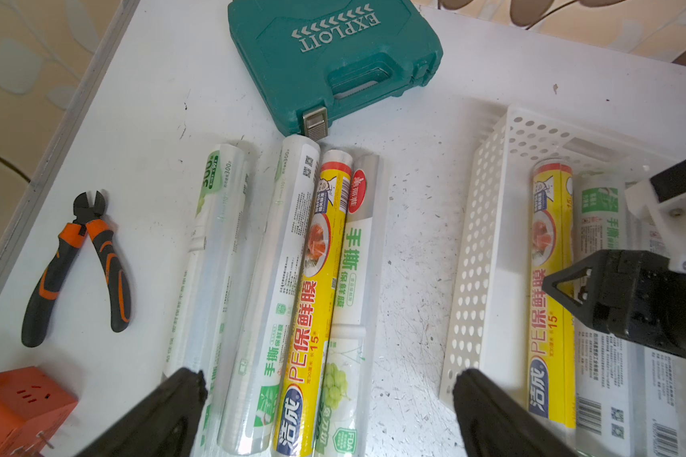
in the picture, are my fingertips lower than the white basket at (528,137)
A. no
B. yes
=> B
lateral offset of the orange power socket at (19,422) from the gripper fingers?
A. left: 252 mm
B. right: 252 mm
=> A
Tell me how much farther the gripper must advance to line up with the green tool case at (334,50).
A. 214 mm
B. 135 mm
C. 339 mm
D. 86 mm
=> C
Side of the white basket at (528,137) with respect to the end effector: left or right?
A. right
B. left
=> A
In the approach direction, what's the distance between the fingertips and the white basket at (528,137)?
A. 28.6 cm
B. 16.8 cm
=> A
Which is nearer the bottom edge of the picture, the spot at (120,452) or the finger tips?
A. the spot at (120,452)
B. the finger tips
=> A
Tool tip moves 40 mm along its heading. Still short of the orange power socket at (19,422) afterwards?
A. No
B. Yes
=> B
